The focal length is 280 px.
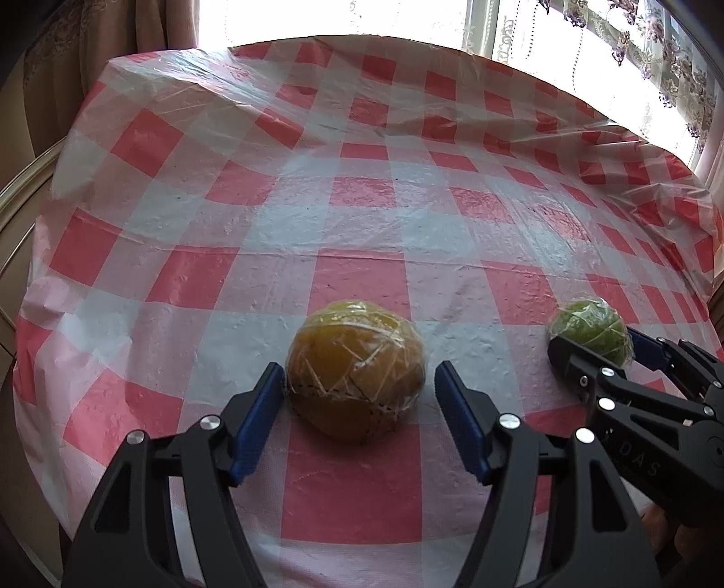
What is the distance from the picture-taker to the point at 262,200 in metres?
0.223

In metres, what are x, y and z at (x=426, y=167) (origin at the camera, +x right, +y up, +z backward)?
(0.074, 0.147, -0.286)

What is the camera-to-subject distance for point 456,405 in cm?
9.0

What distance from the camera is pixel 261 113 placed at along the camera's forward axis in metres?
0.251

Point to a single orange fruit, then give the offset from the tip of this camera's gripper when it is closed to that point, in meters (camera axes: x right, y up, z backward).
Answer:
[356, 369], offset (-0.001, 0.009, 0.033)

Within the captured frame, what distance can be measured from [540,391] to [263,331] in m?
0.153

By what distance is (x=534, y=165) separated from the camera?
0.367 m

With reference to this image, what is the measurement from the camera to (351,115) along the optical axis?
0.345 metres

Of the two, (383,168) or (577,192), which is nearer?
(383,168)

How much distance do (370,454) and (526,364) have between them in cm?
9.8

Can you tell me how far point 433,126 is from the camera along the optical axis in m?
0.365

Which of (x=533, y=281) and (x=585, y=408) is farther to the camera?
(x=533, y=281)

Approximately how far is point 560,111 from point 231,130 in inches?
23.69

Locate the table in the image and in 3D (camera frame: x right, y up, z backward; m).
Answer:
(362, 213), at (0.002, 0.067, -0.214)

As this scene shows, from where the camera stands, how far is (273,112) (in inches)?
10.69

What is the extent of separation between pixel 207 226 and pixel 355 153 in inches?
7.78

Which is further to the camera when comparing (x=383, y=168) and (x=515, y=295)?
(x=383, y=168)

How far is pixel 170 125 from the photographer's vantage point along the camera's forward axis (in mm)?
180

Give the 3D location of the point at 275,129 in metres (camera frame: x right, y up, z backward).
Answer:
(-0.097, 0.192, -0.265)
